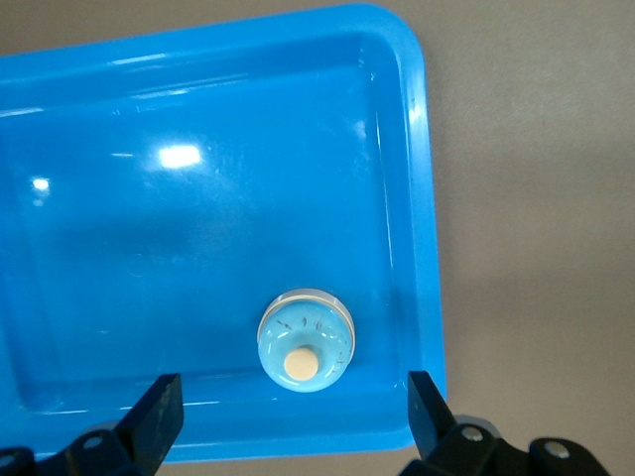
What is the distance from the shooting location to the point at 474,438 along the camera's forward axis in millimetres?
101

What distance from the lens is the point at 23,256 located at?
0.870 feet

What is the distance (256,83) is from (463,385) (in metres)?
0.244

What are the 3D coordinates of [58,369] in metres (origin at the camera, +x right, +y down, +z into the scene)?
(-0.194, 0.096, 0.282)

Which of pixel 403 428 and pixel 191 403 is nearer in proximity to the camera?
pixel 403 428

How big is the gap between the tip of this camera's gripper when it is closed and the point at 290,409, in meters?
0.120

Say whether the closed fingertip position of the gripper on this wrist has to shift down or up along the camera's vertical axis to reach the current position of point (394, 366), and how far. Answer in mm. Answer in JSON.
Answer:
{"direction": "down", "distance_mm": 28}

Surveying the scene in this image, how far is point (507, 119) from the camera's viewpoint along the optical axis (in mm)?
233

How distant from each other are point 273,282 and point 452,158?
5.55 inches

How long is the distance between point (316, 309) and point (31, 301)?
207 mm

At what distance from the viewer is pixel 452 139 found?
9.34 inches

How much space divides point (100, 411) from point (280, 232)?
19.4 centimetres

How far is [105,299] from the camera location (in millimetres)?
270

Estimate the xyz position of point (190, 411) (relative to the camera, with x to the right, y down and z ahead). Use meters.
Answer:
(-0.094, 0.125, 0.278)

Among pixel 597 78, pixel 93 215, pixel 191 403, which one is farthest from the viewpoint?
pixel 191 403

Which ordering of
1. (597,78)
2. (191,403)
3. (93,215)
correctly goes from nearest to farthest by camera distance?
(597,78) < (93,215) < (191,403)

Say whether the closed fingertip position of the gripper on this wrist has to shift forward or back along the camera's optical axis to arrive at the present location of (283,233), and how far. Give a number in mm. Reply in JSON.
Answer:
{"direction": "forward", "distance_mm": 89}

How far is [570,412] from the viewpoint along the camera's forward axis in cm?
26.6

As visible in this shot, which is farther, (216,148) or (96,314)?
(96,314)

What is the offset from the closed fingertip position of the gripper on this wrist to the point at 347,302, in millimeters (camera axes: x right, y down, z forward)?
(30, -17, 95)

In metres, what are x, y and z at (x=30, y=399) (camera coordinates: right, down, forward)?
(-0.215, 0.119, 0.283)

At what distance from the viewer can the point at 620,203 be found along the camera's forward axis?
0.782 ft

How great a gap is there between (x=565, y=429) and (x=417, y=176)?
215mm

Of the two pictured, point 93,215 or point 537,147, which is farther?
point 93,215

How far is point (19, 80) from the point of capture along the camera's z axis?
0.704ft

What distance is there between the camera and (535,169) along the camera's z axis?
0.780 ft

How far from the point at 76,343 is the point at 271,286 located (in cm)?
15.2
